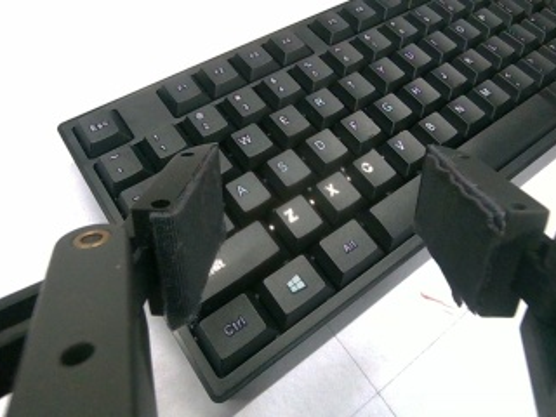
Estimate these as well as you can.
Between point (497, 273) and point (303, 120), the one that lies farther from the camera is point (303, 120).
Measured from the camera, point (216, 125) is 15.6 centimeters away.
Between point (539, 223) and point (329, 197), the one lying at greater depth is point (329, 197).
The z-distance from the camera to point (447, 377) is 12.9 centimeters.
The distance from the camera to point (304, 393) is 12.6 centimeters.
